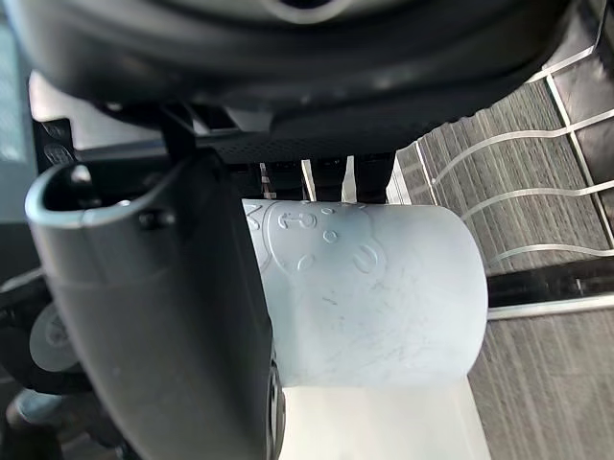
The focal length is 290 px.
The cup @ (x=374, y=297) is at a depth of 0.085 meters.
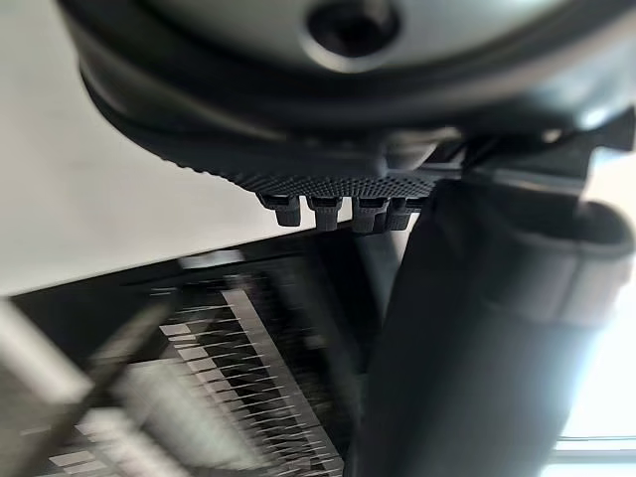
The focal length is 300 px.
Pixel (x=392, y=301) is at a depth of 0.059 meters.
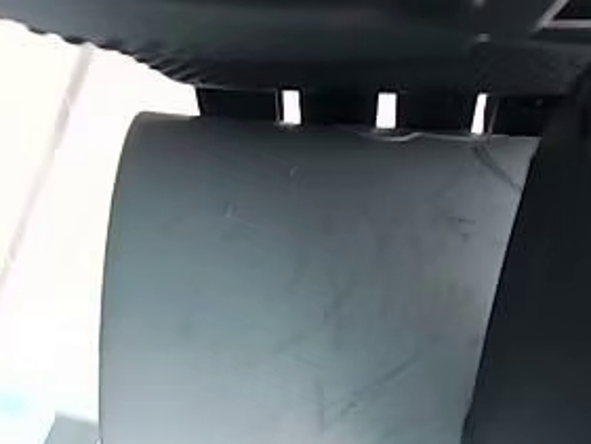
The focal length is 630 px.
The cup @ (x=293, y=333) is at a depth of 0.082 meters.
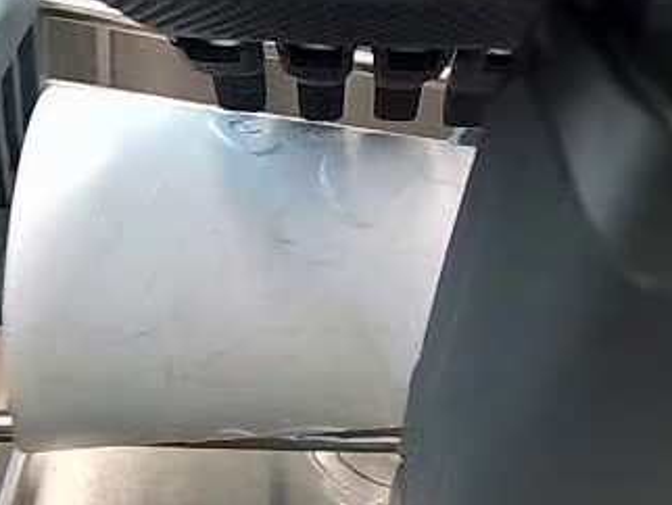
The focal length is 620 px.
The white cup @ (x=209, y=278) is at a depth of 0.112 meters.
